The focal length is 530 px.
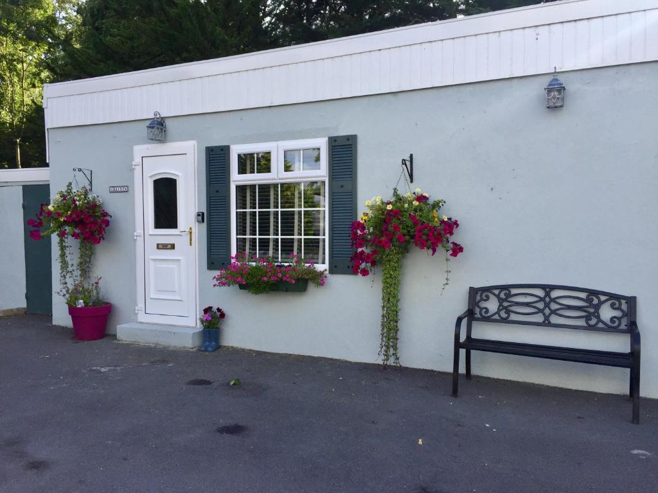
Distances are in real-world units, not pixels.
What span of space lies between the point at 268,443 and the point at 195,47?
834 centimetres

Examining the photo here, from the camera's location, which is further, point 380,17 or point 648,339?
point 380,17

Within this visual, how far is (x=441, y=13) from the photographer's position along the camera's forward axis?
10.7 meters

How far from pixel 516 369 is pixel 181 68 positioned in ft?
15.8

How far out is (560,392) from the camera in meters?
4.38

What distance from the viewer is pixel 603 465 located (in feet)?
10.3

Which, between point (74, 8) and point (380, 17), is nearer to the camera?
point (380, 17)

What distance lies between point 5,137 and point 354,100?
1215cm

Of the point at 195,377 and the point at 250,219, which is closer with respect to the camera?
the point at 195,377

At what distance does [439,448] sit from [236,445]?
1.32 metres

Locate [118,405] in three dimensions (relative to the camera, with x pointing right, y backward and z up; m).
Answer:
(-1.67, -4.18, -1.26)

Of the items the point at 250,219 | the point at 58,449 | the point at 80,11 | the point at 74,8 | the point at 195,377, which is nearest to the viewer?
the point at 58,449

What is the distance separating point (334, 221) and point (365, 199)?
1.29ft

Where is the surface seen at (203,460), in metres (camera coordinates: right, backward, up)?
(-0.77, -3.21, -1.31)

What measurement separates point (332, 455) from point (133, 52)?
31.9ft

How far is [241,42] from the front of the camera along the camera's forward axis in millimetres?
10180

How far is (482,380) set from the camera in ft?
15.3

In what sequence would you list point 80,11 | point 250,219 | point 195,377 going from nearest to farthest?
point 195,377 < point 250,219 < point 80,11

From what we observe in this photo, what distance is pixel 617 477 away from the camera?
299cm

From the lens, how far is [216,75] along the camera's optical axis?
19.3ft

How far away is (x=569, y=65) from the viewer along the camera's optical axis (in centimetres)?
436

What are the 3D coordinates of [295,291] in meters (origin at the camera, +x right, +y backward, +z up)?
(-0.34, -5.44, -0.47)
